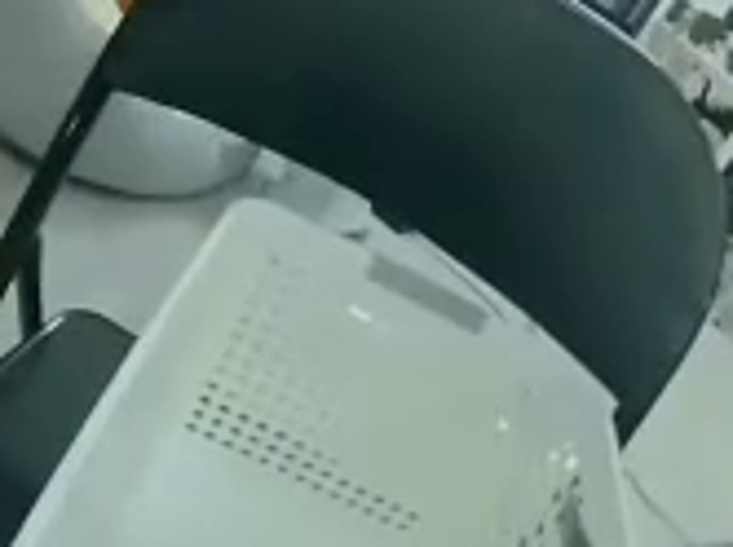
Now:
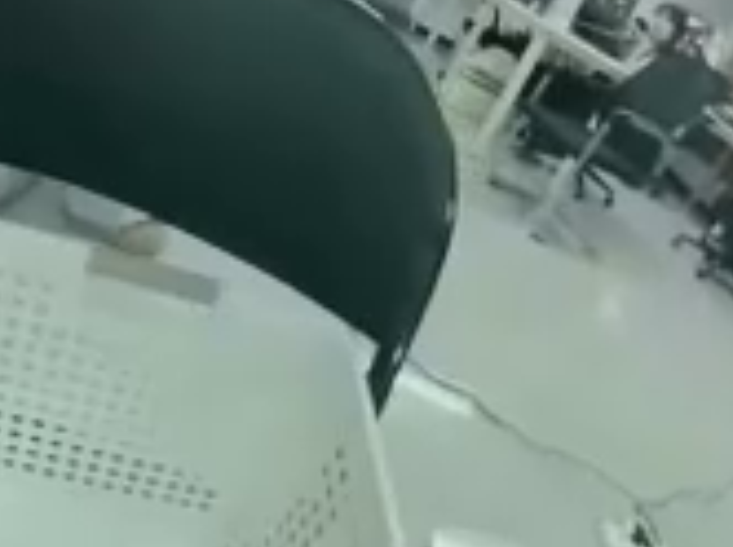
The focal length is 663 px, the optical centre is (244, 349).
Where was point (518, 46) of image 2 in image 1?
[727, 123]
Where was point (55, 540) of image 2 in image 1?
[256, 528]
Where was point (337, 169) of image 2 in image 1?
[613, 224]
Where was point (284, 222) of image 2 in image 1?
[552, 265]
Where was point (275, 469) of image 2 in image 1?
[491, 504]
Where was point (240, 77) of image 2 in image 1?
[536, 117]
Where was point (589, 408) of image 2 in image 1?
out of view
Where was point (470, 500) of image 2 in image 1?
out of view
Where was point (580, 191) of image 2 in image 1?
out of view
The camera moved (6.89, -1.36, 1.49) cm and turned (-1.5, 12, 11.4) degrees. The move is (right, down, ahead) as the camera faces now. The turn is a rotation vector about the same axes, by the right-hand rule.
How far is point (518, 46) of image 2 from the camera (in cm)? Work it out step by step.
Same point in image 1: (727, 123)
Lens distortion: too large to triangulate
Depth by eye ≈ 364.2 cm
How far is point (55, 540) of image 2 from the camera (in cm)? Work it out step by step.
Same point in image 1: (256, 528)
Lens distortion: too large to triangulate
Depth by eye ≈ 45.2 cm
